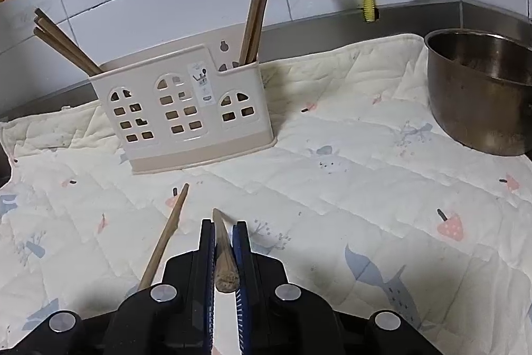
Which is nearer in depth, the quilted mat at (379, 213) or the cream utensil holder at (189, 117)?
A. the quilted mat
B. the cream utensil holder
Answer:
A. the quilted mat
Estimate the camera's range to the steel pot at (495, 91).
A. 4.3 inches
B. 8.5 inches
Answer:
B. 8.5 inches
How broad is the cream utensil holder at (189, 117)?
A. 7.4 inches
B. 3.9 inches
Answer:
A. 7.4 inches
